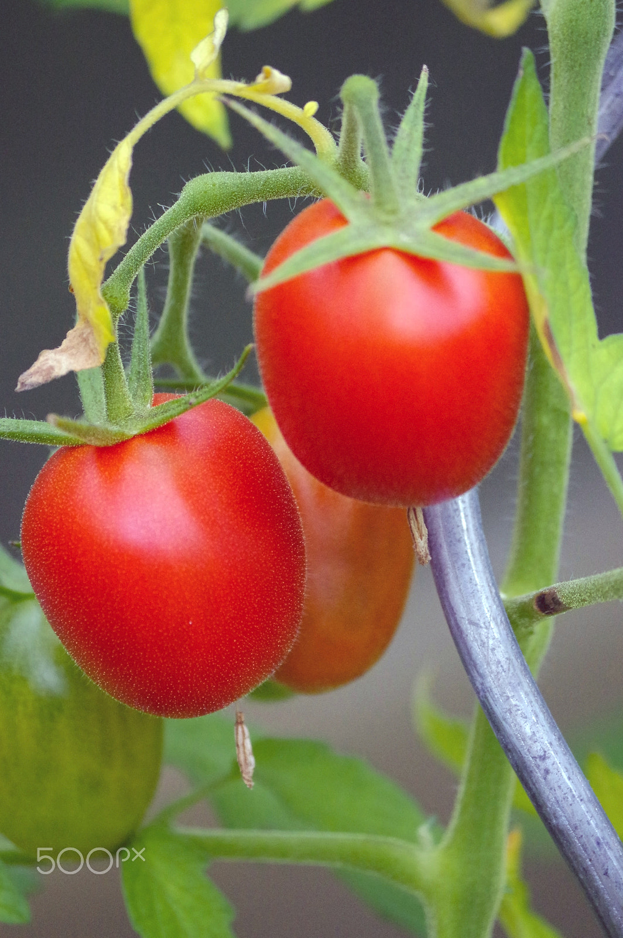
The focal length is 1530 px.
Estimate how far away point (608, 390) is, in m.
0.229
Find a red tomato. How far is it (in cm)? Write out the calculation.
Location: (171, 561)
Edges: (157, 395), (199, 713)
Span in pixels = sqrt((199 - 157)^2 + (713 - 395)^2) = 321 px
Real span: about 5.3 cm
Depth = focal length * real span / span in pixels = 1530 * 5.3 / 321 = 25.3 cm
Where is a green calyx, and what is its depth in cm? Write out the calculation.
Location: (388, 187)
Edges: (228, 103), (582, 148)
Span in pixels = sqrt((582 - 228)^2 + (148 - 103)^2) = 357 px
Real span: about 5.0 cm
Depth = focal length * real span / span in pixels = 1530 * 5.0 / 357 = 21.4 cm
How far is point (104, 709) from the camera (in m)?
0.303
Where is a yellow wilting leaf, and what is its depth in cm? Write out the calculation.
Location: (118, 206)
Edges: (17, 389), (267, 65)
Span in pixels = sqrt((267 - 17)^2 + (389 - 65)^2) = 409 px
Real span: about 6.3 cm
Depth = focal length * real span / span in pixels = 1530 * 6.3 / 409 = 23.6 cm
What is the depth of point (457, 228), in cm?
22.2
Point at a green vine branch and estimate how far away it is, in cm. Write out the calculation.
Location: (207, 207)
Edges: (102, 286), (297, 166)
Span in pixels = sqrt((297 - 102)^2 + (286 - 166)^2) = 229 px
Real span: about 3.6 cm
Depth = focal length * real span / span in pixels = 1530 * 3.6 / 229 = 24.1 cm
